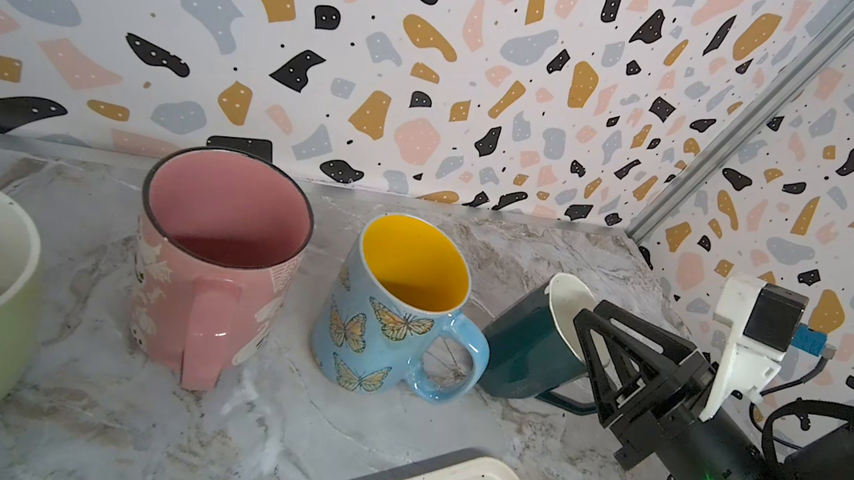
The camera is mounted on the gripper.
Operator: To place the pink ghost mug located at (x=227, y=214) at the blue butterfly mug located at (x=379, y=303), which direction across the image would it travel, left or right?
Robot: right
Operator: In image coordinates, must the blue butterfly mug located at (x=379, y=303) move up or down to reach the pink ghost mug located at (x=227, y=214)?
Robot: up
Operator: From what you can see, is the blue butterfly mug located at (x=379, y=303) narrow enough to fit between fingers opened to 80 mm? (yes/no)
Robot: No
